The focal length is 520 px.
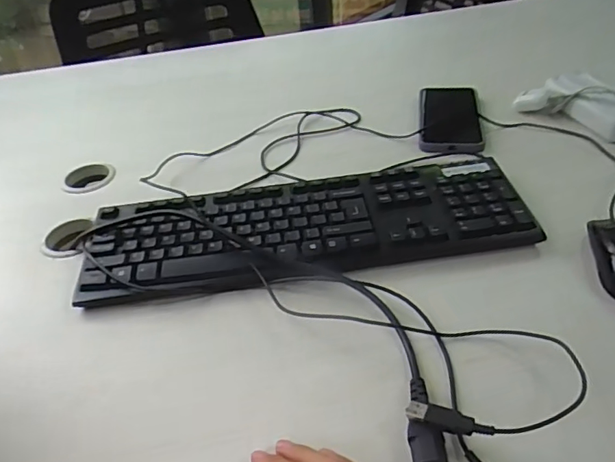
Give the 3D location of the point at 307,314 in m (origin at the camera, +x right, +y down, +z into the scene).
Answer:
(0.000, 0.075, 0.465)

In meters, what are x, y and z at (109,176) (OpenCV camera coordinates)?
(-0.254, -0.070, 0.673)

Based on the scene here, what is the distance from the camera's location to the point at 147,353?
45.0 centimetres

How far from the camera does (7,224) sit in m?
0.615

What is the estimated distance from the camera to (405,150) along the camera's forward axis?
658mm

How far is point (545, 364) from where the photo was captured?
1.285 feet

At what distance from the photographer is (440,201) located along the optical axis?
536mm

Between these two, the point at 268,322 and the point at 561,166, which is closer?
the point at 268,322

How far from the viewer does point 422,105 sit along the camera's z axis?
28.01 inches

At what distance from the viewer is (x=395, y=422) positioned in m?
0.374

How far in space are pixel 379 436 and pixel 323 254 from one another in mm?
177

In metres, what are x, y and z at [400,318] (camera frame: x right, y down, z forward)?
(0.079, 0.075, 0.447)

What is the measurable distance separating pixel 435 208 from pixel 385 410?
224 mm

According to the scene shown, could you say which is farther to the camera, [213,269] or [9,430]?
[213,269]

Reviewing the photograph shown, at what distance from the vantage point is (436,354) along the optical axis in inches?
16.61

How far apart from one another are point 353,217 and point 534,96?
0.341 metres

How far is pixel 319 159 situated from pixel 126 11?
68.4cm

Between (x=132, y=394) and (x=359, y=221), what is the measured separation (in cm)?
25.9

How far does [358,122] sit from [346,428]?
45.3 centimetres

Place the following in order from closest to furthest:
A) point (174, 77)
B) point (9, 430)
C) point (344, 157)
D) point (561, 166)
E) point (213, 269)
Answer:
point (9, 430) → point (213, 269) → point (561, 166) → point (344, 157) → point (174, 77)

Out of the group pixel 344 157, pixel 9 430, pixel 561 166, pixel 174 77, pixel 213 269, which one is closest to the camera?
pixel 9 430

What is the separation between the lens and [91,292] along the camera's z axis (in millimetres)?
484

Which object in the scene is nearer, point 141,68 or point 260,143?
point 260,143
